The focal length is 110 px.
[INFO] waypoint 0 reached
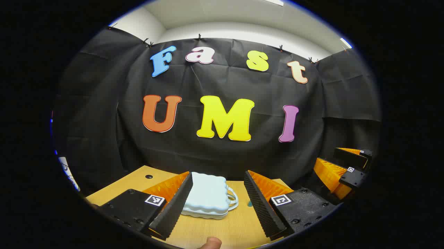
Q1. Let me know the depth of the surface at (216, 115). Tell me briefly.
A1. Somewhere near 66.5 centimetres.

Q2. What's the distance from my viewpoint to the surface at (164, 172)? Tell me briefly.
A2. Depth: 65.5 centimetres.

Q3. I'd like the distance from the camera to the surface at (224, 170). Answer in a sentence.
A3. The camera is 68.8 centimetres from the surface at (224, 170).

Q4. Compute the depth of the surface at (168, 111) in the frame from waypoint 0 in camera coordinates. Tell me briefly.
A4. Roughly 67.1 centimetres.

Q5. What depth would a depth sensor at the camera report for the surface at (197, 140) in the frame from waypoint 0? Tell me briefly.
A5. Roughly 66.8 centimetres.

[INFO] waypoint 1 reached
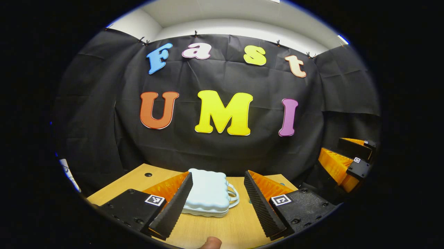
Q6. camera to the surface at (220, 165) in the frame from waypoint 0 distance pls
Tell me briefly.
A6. 68.0 centimetres from the camera.

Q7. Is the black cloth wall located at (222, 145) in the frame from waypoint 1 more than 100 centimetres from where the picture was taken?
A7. No

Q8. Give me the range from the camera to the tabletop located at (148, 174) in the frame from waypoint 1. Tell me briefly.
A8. 53.5 centimetres.

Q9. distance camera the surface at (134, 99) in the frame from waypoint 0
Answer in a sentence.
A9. Its depth is about 65.0 centimetres.

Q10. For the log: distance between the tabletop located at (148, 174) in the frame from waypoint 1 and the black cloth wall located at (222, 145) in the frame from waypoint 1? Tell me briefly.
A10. Around 53.0 centimetres.

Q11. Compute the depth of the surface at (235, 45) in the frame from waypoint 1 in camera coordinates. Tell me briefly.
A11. Around 65.5 centimetres.

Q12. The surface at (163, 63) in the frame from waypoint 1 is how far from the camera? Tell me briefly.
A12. Around 64.2 centimetres.

